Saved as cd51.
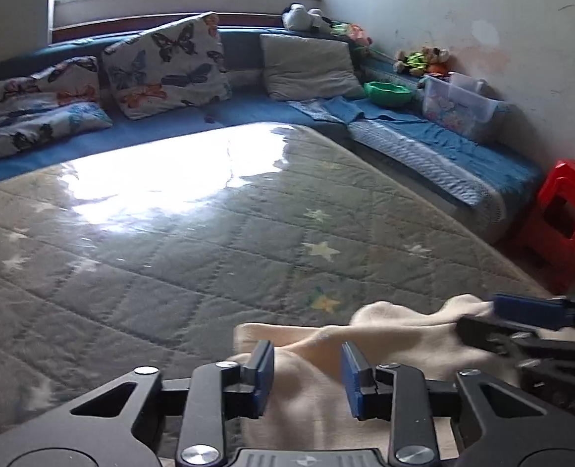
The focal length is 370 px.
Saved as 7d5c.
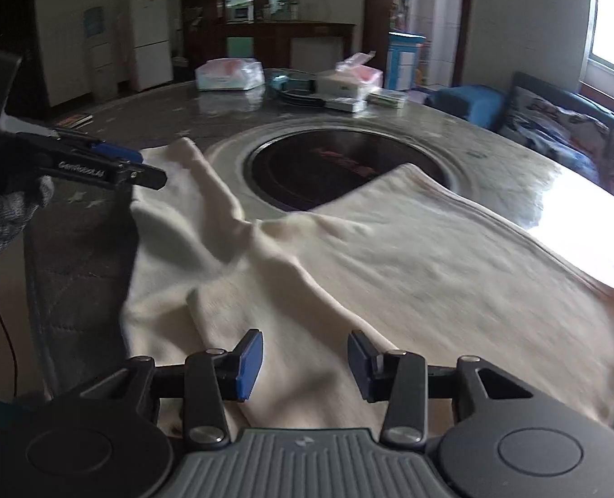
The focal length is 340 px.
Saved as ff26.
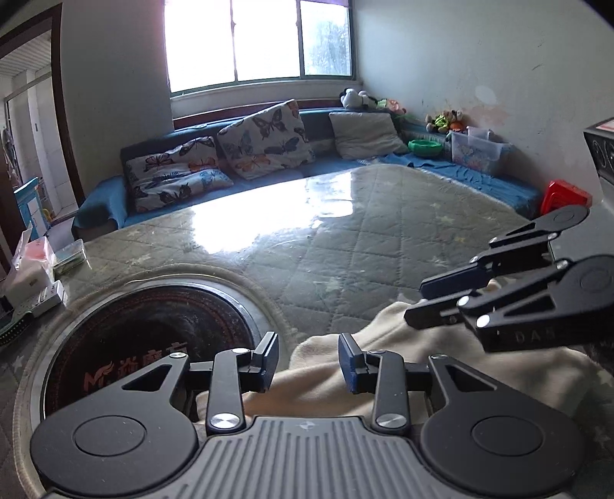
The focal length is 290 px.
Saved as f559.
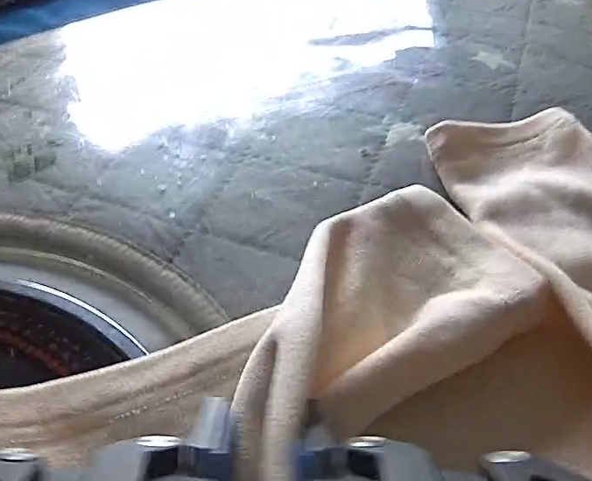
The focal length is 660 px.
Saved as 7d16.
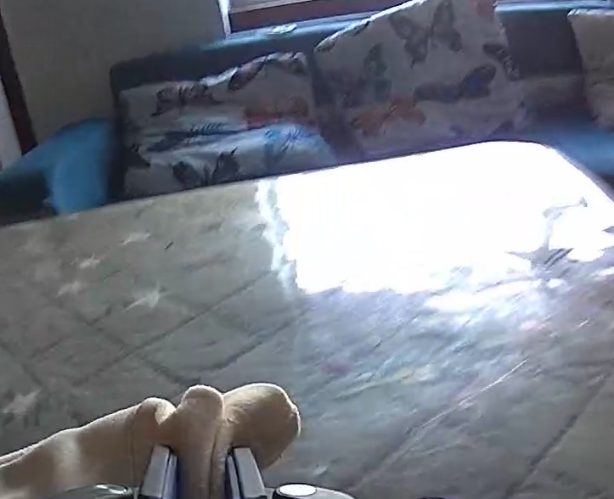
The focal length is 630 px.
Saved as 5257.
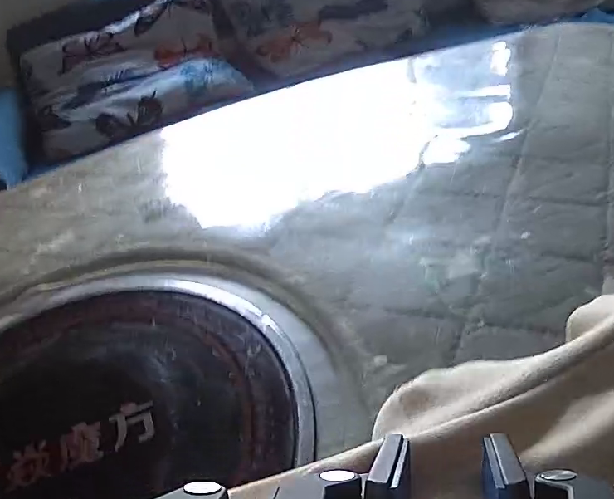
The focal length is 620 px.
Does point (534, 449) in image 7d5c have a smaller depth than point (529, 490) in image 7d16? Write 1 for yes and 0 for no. 1
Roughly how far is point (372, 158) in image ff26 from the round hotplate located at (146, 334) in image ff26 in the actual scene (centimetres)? 201
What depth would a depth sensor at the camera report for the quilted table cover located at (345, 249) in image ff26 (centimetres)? 33
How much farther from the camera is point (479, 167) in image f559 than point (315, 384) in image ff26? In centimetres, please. 12
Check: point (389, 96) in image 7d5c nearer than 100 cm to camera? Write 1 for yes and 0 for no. 1
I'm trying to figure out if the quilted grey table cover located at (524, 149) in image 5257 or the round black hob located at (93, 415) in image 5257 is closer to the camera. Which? round black hob
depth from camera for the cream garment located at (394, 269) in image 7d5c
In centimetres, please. 23
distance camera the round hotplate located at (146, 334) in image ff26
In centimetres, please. 24
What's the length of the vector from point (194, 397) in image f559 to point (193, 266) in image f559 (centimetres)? 6
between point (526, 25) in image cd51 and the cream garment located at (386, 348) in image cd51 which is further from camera point (526, 25) in image cd51
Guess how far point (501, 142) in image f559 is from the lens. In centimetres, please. 28
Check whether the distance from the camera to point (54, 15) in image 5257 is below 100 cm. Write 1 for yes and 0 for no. 0
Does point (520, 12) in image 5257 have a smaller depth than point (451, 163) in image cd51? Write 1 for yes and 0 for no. 0
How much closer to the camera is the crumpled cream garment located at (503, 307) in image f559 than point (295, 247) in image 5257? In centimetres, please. 12
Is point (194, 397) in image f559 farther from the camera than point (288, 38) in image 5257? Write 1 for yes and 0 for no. 0
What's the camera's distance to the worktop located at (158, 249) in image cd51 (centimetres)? 29
